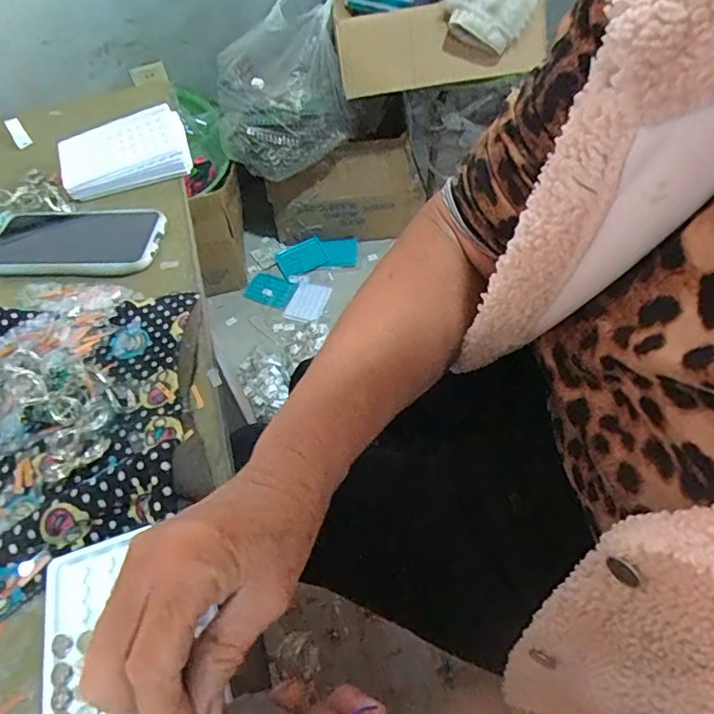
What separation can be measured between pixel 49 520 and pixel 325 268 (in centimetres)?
120.7

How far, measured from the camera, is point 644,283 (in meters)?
0.228

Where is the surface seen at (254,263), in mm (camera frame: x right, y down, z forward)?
(-298, -270, 1514)

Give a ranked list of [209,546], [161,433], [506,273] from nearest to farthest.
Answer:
[209,546], [506,273], [161,433]

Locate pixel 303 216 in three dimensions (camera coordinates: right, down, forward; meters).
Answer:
(-0.151, -0.388, 1.456)

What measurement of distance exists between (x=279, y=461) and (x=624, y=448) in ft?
0.563

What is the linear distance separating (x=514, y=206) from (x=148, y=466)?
265mm

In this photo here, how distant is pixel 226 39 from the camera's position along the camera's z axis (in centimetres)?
128.9

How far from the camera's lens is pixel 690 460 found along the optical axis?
23.5 centimetres

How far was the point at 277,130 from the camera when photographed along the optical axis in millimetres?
1201

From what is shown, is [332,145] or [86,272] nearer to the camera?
[86,272]

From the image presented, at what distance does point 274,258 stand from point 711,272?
1.406 metres

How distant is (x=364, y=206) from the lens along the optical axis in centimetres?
144.7

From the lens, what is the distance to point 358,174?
1362 millimetres

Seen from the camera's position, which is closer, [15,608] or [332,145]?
[15,608]

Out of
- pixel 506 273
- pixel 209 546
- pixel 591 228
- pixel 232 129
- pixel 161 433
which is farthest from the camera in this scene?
pixel 232 129

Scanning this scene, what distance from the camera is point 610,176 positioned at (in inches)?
8.20

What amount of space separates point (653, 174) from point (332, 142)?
115.9cm

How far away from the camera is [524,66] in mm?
1086

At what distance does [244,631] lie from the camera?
0.728 feet

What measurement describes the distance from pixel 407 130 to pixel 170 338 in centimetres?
108.9

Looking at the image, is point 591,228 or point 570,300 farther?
point 570,300

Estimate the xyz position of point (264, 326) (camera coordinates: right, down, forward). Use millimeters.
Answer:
(-240, -81, 1361)
